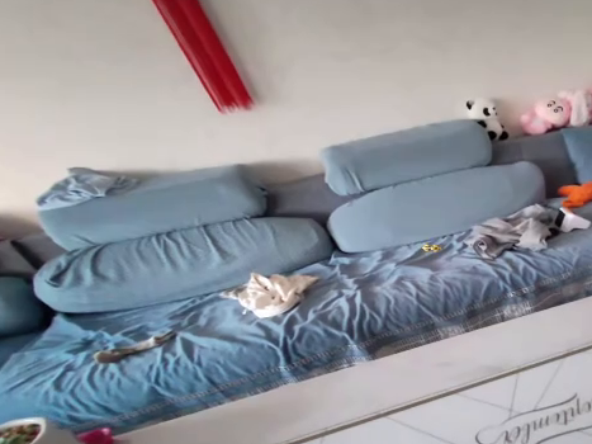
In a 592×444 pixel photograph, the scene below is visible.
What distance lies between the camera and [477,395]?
0.505 meters

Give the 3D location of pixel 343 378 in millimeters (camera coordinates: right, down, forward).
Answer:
(66, 354, 666)

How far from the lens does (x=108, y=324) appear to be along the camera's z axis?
5.294ft

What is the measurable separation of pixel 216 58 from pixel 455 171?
877 mm

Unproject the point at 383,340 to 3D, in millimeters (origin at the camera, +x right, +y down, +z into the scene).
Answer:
(208, 407, 1013)

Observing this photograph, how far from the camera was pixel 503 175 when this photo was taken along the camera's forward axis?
1.455 metres

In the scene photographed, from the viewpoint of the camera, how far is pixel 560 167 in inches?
59.01

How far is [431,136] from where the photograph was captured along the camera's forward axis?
147.5 cm

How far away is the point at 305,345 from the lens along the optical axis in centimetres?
103.5

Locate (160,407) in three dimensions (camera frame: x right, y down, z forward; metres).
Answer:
(-0.342, 0.632, 1.124)

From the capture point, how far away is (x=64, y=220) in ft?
5.656

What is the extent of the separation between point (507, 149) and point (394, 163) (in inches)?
19.55

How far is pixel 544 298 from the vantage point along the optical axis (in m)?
0.950

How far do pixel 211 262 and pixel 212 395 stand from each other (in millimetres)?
626

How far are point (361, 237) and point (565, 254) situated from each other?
29.92 inches

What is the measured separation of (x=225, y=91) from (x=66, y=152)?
0.604 metres

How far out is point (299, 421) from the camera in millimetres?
603
